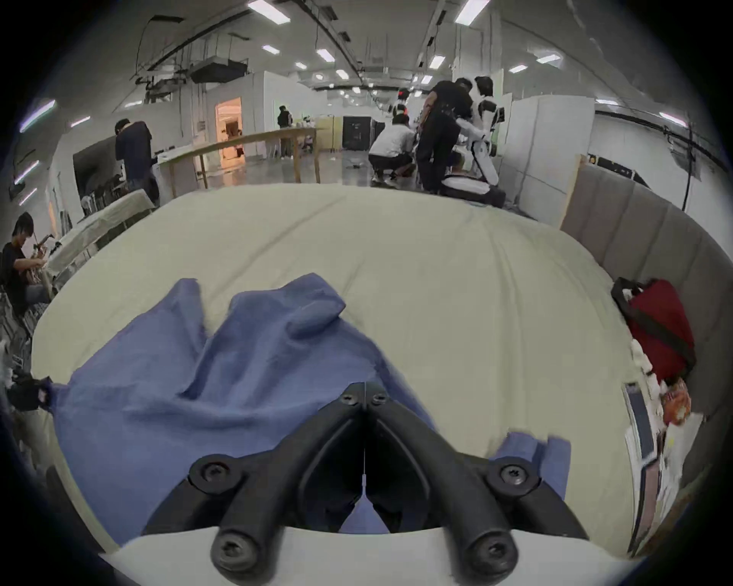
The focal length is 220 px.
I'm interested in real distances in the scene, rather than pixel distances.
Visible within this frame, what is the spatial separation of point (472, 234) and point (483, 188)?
6.002 ft

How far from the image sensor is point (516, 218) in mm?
672

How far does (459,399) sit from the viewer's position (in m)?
0.180

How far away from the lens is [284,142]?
16.612 ft

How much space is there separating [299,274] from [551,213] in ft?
9.238

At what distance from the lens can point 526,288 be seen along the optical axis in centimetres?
32.1

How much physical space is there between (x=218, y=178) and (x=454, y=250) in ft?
18.749

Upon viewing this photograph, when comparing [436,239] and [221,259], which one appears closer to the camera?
[221,259]

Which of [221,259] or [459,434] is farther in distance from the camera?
[221,259]

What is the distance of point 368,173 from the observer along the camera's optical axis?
333.7 cm

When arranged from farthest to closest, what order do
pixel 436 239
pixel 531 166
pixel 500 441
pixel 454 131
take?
pixel 531 166 → pixel 454 131 → pixel 436 239 → pixel 500 441

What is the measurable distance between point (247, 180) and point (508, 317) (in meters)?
4.486

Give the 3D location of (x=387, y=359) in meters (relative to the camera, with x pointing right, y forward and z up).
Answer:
(0.021, 0.211, -0.067)

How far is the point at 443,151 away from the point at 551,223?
1490mm

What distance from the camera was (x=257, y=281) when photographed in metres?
0.299

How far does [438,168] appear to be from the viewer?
1.979 metres

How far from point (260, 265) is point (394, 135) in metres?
2.647

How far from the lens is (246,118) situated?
4.438m

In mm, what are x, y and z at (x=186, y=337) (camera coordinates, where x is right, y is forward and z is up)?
(-222, 204, -55)

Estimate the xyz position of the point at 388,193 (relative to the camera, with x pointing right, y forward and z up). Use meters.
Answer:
(0.077, 0.715, 0.352)

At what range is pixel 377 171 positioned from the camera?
2.522 metres

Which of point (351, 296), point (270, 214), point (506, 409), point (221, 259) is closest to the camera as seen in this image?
point (506, 409)
